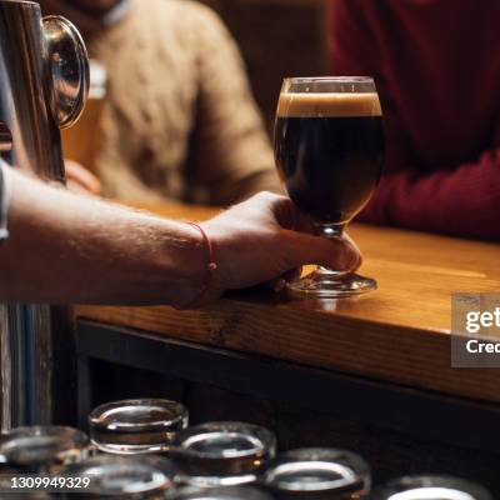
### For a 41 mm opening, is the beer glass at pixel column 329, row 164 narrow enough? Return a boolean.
false

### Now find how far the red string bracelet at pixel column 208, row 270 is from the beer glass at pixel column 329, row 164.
Approximately 130 mm.

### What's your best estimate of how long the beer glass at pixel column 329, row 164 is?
I make the beer glass at pixel column 329, row 164 about 169 mm.

